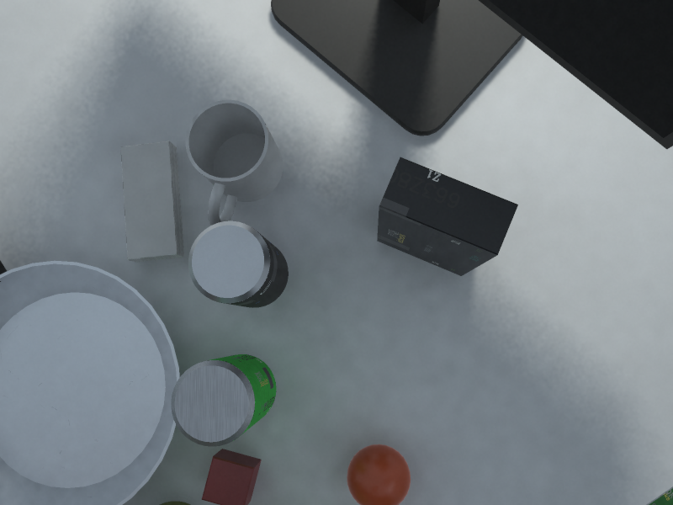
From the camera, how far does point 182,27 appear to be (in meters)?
0.666

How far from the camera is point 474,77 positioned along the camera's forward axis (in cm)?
63.3

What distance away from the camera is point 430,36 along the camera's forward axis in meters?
0.640

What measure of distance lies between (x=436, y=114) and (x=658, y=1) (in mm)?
275

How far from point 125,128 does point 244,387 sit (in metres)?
0.314

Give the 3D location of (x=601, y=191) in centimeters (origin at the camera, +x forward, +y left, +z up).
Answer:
(62.3, -25.5, 5.9)

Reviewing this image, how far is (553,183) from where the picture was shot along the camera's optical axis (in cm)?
62.7

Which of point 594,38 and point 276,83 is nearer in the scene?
point 594,38

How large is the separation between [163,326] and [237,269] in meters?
0.122

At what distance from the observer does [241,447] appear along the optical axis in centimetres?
61.4

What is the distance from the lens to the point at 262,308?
2.060 feet

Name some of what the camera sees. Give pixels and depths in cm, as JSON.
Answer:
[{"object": "can", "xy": [222, 398], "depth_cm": 49.9}, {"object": "box", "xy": [442, 219], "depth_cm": 44.5}, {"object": "cube", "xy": [231, 478], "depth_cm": 57.3}]

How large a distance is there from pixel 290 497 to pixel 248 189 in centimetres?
28.9

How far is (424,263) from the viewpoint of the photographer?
2.049ft

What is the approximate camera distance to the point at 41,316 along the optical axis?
0.635 metres

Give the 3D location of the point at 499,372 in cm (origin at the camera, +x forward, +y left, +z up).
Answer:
(60.9, -15.3, -11.3)

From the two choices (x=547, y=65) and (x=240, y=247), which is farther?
(x=547, y=65)

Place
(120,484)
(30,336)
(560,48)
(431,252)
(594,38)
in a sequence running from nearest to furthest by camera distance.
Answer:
(594,38)
(560,48)
(431,252)
(120,484)
(30,336)
